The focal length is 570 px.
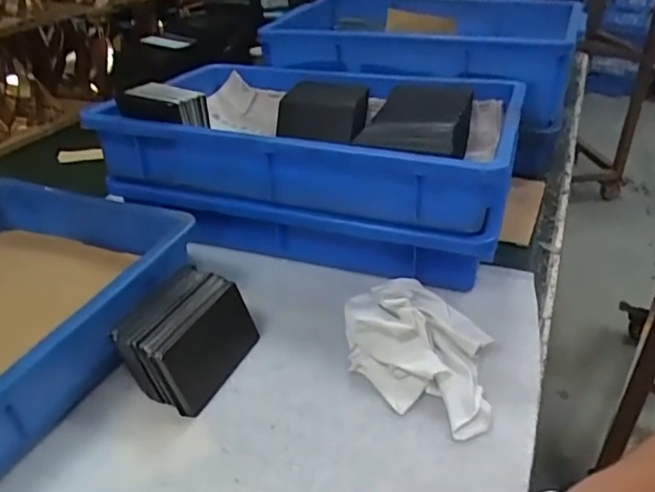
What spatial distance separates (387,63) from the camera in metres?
0.621

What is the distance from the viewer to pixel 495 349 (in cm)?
40.8

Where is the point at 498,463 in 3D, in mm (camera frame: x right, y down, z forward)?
(104, 133, 350)

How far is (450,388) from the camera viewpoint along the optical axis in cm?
38.2

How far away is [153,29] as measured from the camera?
93.9cm

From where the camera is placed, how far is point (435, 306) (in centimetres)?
44.1

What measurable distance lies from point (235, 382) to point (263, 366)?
0.023 m

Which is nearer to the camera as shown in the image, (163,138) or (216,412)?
(216,412)

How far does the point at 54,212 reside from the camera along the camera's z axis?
0.511 meters

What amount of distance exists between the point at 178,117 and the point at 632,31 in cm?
254.5

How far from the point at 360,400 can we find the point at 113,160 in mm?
308

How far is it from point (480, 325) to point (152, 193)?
1.010ft

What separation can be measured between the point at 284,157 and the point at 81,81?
0.605 meters

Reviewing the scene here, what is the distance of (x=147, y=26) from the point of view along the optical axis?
3.100 feet

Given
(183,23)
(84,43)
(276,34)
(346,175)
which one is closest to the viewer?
(346,175)

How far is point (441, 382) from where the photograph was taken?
0.386 meters

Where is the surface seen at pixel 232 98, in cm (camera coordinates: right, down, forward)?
(-11.1, -17.2, 67.0)

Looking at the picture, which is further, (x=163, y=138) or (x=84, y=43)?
(x=84, y=43)

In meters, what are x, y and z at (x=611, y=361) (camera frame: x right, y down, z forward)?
(0.721, 0.294, 1.457)

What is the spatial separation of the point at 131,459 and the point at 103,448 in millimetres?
21

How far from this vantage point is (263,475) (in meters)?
0.346

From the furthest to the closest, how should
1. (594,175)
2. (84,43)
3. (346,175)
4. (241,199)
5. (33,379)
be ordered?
(594,175), (84,43), (241,199), (346,175), (33,379)

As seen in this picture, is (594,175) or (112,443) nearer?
(112,443)
